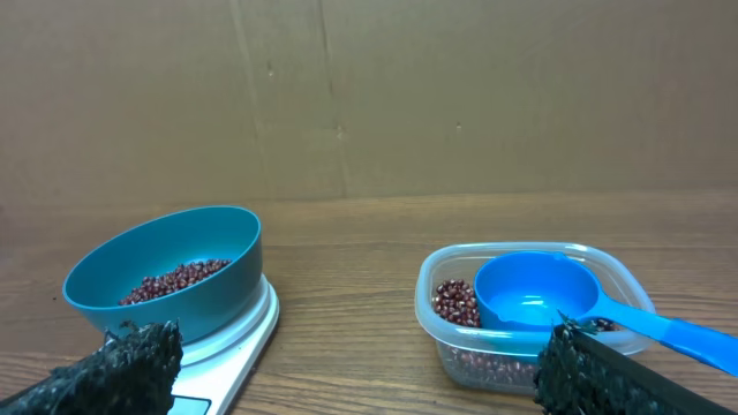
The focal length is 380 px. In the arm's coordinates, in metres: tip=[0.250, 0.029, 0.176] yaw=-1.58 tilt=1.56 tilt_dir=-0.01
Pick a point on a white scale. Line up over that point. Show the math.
White scale: at (221, 356)
Going straight down, the gripper lands: below the image
Error right in the image ≈ -0.142 m
Error up in the image ≈ 0.161 m
Image right, in the arm's axes = (cos(yaw), sin(yaw)) = (cos(-1.58), sin(-1.58)) = (-0.009, -1.000)
Image up, in the arm's axes = (-sin(yaw), cos(yaw)) = (1.000, -0.009)
Move = error right × image right + error up × image up = -0.142 × (-0.009, -1.000) + 0.161 × (1.000, -0.009) = (0.162, 0.141) m
Target = tip + move = (0.250, 0.029) + (0.162, 0.141) = (0.412, 0.170) m
Distance to move = √(0.162² + 0.141²) = 0.215 m
Lined up before moving (within 0.02 m)? 0.215 ≥ 0.02, so no
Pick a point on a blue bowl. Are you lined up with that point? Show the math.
Blue bowl: at (201, 234)
Going straight down, the gripper lands: below the image
Error right in the image ≈ -0.201 m
Error up in the image ≈ 0.294 m
Image right, in the arm's axes = (cos(yaw), sin(yaw)) = (cos(-1.58), sin(-1.58)) = (-0.009, -1.000)
Image up, in the arm's axes = (-sin(yaw), cos(yaw)) = (1.000, -0.009)
Move = error right × image right + error up × image up = -0.201 × (-0.009, -1.000) + 0.294 × (1.000, -0.009) = (0.296, 0.198) m
Target = tip + move = (0.250, 0.029) + (0.296, 0.198) = (0.546, 0.227) m
Distance to move = √(0.296² + 0.198²) = 0.356 m
Lined up (within 0.02 m)? 0.356 ≥ 0.02, so no
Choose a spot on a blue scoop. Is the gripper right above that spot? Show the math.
Blue scoop: at (532, 284)
Going straight down, the gripper lands: below the image
Error right in the image ≈ 0.126 m
Error up in the image ≈ 0.189 m
Image right, in the arm's axes = (cos(yaw), sin(yaw)) = (cos(-1.58), sin(-1.58)) = (-0.009, -1.000)
Image up, in the arm's axes = (-sin(yaw), cos(yaw)) = (1.000, -0.009)
Move = error right × image right + error up × image up = 0.126 × (-0.009, -1.000) + 0.189 × (1.000, -0.009) = (0.188, -0.128) m
Target = tip + move = (0.250, 0.029) + (0.188, -0.128) = (0.438, -0.099) m
Distance to move = √(0.188² + (-0.128)²) = 0.227 m
Lined up (within 0.02 m)? 0.227 ≥ 0.02, so no
